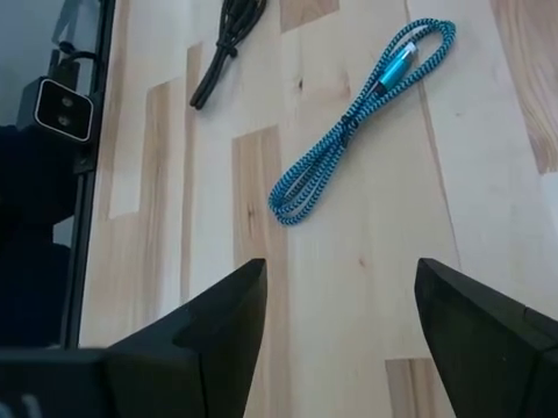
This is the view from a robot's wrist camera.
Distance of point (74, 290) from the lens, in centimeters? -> 30.9
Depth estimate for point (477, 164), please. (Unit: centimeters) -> 18.7
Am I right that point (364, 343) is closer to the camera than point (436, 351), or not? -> no
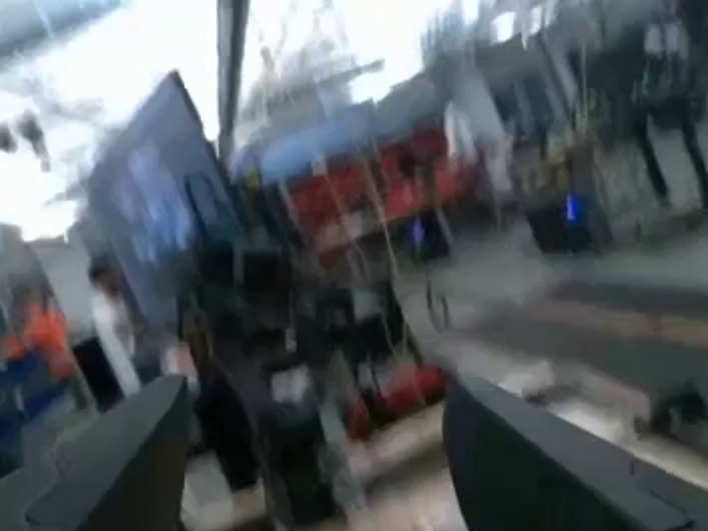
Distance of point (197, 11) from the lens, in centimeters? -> 428.7
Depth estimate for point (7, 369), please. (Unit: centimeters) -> 409.3
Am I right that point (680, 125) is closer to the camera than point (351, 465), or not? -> no
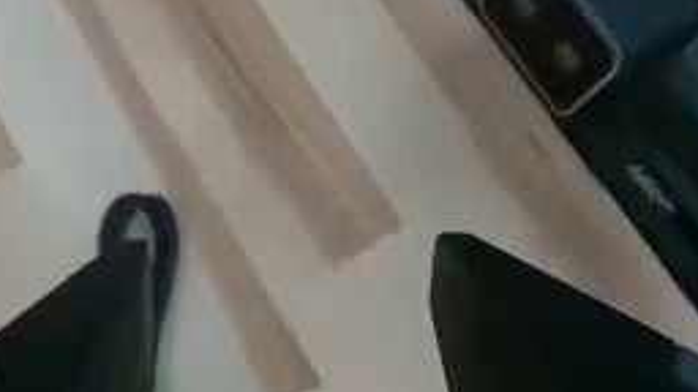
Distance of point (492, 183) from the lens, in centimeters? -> 26.5
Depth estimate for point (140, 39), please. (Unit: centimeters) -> 26.8
